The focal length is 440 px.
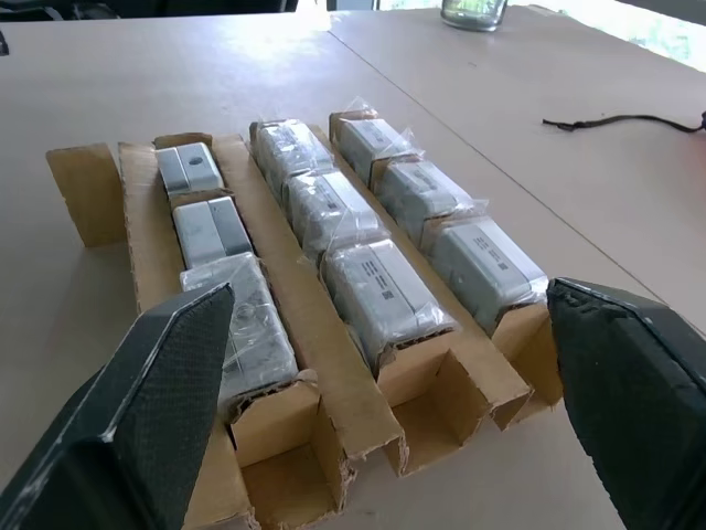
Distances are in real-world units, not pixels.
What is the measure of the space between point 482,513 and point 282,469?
6.4 cm

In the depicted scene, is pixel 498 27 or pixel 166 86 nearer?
pixel 166 86

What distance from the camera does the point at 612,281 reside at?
221 millimetres

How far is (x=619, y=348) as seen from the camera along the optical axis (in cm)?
7.1

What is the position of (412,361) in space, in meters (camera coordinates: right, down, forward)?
(0.020, 0.030, 0.135)

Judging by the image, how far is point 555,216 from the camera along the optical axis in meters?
0.257

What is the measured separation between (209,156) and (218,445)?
0.441ft

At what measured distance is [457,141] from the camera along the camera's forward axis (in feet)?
1.043

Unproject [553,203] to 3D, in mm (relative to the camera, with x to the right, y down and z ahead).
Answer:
(126, -38, 266)

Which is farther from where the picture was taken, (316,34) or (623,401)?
(316,34)

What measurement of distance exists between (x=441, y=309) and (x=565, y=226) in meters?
0.152

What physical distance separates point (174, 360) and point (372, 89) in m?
0.357

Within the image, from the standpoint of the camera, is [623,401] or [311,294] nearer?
[623,401]

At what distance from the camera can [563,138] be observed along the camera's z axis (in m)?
0.332

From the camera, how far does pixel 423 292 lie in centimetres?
14.2

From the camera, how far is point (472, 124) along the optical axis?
1.112ft

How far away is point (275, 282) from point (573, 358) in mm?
104

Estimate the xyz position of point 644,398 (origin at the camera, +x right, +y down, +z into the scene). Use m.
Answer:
(0.045, 0.020, 0.065)

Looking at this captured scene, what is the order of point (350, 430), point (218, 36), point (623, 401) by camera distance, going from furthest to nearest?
point (218, 36) → point (350, 430) → point (623, 401)

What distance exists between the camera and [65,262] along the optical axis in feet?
0.674

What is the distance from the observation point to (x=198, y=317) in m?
0.081

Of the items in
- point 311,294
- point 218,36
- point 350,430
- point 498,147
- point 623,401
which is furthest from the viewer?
point 218,36

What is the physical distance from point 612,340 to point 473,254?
0.091 meters
